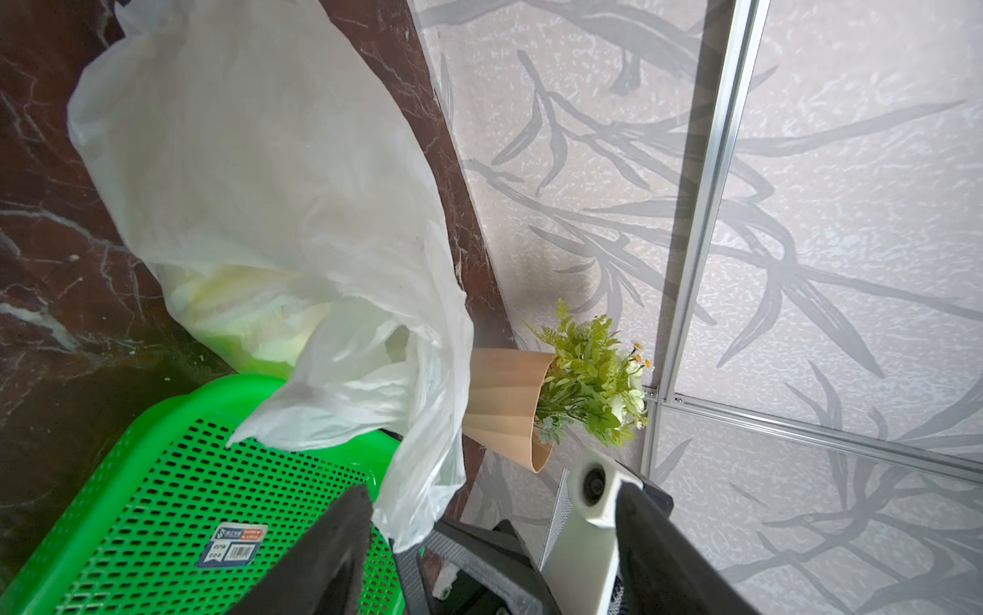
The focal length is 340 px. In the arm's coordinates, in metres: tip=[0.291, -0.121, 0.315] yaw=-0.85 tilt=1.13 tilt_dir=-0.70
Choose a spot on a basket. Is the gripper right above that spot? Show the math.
Basket: at (118, 556)
Where the gripper would land: (64, 319)
Error right in the picture ≈ -0.022 m, ignoring height (the point only appears right of the landing spot because of the viewpoint)
Error up in the picture ≈ -0.167 m
Picture right, in the arm's axes = (cos(yaw), sin(yaw)) = (cos(-0.85), sin(-0.85)) = (0.660, -0.751)
Picture up, in the arm's axes = (-sin(yaw), cos(yaw)) = (0.751, 0.660)
Move = error right × picture right + error up × picture up = -0.022 × (0.660, -0.751) + (-0.167) × (0.751, 0.660) = (-0.140, -0.094) m
Target = tip + move = (0.291, -0.121) + (-0.140, -0.094) = (0.151, -0.215) m
Length of the move = √((-0.140)² + (-0.094)²) = 0.169 m
Lined up (within 0.02 m)? 0.169 ≥ 0.02, so no
